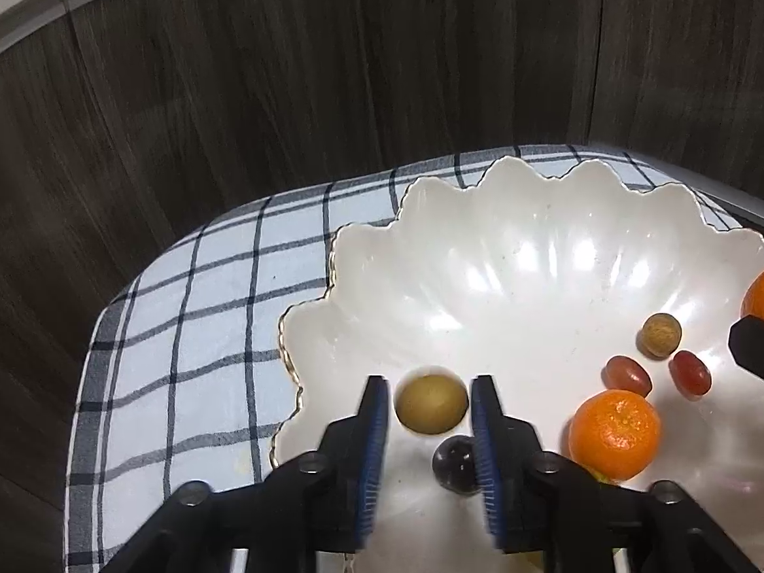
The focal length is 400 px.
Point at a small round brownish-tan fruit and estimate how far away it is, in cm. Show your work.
Pixel: (432, 402)
Edge pixels: (431, 373), (431, 434)
Size in the image = 434 − 373 = 61 px
True size ≈ 1.8 cm
Distance from the camera = focal length × true size ÷ size in the image = 400 × 1.8 ÷ 61 = 11.8 cm
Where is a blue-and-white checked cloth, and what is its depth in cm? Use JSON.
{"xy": [188, 390], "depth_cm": 22.0}
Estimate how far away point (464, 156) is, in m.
0.382
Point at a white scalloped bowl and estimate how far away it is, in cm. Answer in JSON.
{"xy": [526, 278], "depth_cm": 25.9}
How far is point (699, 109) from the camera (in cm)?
38.9
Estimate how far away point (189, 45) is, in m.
0.343
